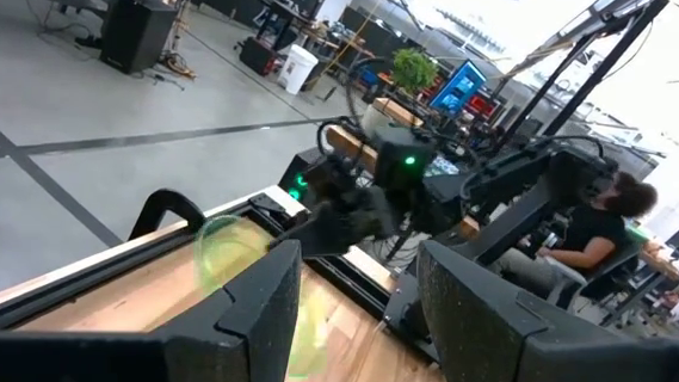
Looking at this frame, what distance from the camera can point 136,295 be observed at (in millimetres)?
450

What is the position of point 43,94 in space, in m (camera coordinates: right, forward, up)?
(-1.831, 2.315, 0.594)

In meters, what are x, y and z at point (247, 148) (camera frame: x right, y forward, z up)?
(-0.796, 3.321, 0.366)

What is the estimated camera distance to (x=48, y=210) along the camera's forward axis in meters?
1.629

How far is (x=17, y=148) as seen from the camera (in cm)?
183.4

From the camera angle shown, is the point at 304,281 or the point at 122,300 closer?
the point at 122,300

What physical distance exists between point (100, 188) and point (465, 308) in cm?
222.5

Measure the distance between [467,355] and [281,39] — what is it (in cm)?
579.5

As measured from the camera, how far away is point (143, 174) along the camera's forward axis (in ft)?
7.260

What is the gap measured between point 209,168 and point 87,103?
90.1cm

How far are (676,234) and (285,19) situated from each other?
5.359 metres

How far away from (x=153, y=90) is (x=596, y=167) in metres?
3.435

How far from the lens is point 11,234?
4.705 ft

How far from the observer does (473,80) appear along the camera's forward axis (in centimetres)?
287.9

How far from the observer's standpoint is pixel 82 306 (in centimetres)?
40.2

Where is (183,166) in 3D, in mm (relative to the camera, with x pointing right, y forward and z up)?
(-1036, 2525, 162)

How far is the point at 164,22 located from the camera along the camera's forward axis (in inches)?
127.31

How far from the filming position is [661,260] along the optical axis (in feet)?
10.386

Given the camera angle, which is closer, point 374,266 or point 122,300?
point 122,300

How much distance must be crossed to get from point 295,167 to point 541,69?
12.046 ft

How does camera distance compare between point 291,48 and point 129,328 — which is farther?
point 291,48

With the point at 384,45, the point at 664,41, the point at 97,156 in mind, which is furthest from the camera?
the point at 384,45

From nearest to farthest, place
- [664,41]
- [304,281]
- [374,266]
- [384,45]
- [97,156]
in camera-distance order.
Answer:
[304,281], [374,266], [97,156], [664,41], [384,45]
